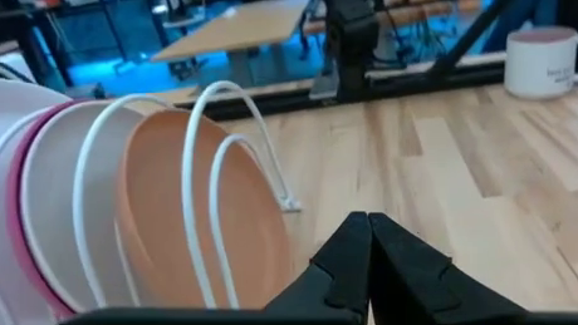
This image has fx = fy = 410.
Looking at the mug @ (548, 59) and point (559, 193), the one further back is the mug @ (548, 59).
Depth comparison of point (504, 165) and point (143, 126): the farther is point (504, 165).
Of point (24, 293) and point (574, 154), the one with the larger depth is point (574, 154).
